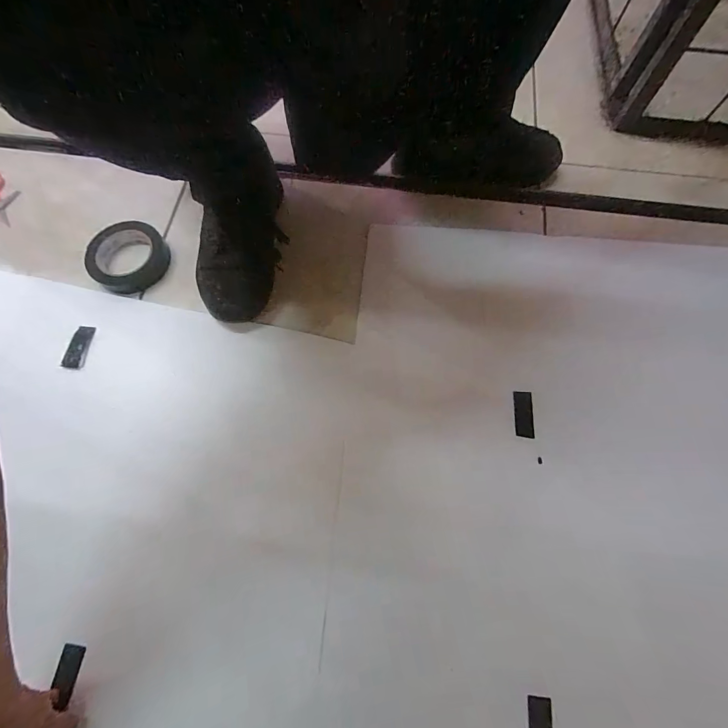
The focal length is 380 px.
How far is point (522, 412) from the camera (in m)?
0.488
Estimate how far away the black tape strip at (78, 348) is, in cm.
52.5
